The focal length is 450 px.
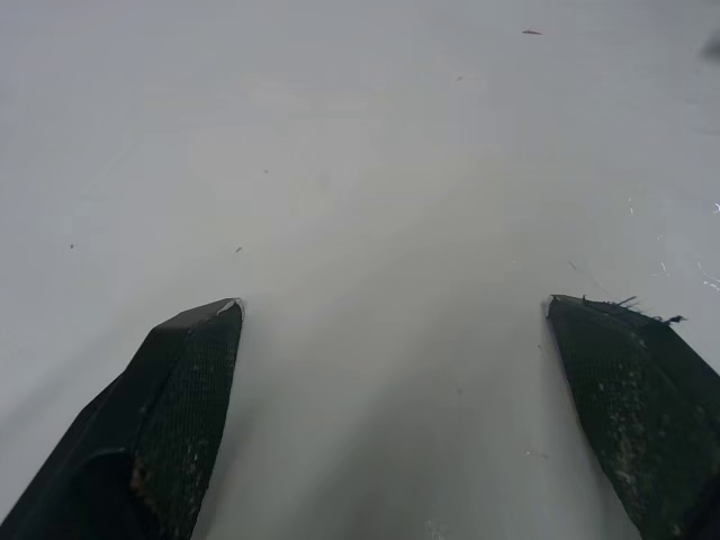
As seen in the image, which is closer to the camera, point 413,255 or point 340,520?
point 340,520

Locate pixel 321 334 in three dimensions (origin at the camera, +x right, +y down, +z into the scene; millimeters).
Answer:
(-9, 14, 103)

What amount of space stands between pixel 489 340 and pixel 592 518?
0.127 feet

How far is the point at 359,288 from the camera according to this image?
108 mm

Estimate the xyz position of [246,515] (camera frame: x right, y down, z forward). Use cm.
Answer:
(-2.1, 4.5, 8.2)

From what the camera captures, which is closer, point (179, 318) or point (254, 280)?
point (179, 318)

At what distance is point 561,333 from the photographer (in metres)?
0.097

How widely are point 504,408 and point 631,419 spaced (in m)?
0.027

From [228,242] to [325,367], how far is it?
4.4cm

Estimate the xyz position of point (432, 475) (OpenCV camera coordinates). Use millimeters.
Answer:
(15, 39, 87)

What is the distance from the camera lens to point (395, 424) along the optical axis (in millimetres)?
92

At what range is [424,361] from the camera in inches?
3.89

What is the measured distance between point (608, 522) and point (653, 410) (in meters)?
0.031

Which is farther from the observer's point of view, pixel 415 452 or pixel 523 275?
pixel 523 275

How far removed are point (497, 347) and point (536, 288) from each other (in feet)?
0.063

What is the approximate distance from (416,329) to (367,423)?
24mm

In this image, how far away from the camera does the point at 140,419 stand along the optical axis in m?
0.060

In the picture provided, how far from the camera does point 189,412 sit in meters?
0.072

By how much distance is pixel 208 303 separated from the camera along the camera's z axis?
0.354 ft

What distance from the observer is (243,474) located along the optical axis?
0.284 ft

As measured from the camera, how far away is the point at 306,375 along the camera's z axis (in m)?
0.098
